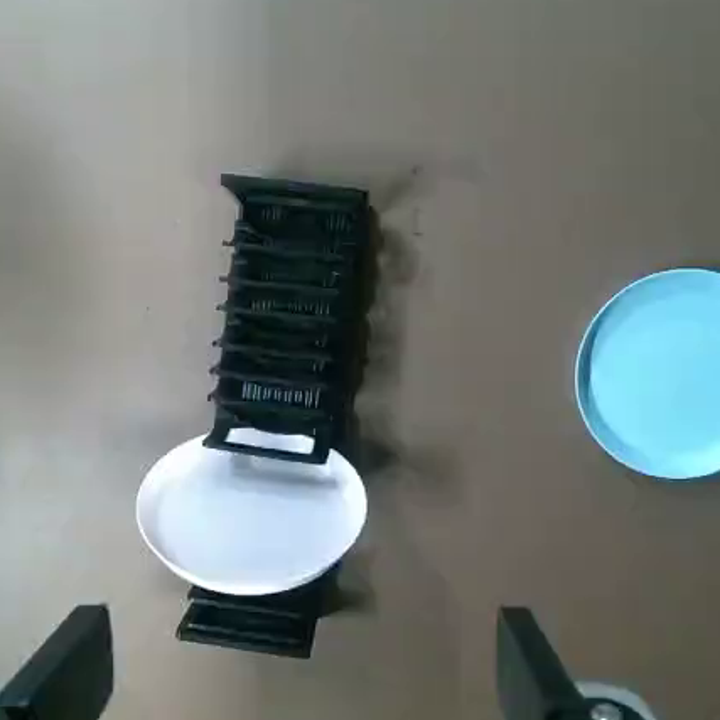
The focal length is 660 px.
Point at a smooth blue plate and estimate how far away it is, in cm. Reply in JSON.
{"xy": [683, 373], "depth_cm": 58.5}
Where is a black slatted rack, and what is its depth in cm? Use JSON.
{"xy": [292, 299], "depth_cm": 56.7}
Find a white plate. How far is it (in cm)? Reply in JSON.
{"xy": [250, 520], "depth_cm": 54.3}
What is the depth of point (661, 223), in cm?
57.5
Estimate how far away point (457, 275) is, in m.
0.59
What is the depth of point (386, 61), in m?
0.58
